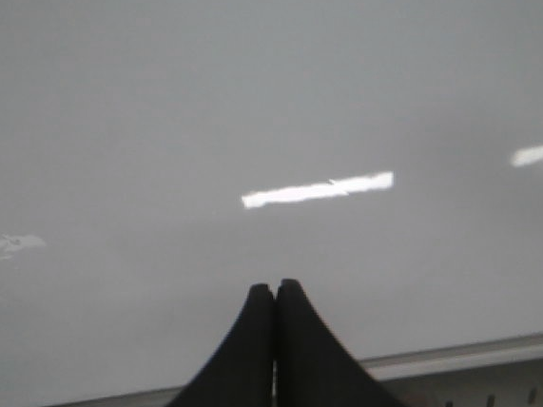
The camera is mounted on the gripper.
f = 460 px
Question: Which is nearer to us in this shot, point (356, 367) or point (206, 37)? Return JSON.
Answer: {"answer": "point (356, 367)"}

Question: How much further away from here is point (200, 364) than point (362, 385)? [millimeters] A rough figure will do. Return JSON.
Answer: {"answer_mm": 291}

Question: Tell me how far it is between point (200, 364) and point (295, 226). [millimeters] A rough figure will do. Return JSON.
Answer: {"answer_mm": 128}

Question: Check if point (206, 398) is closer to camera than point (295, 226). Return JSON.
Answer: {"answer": true}

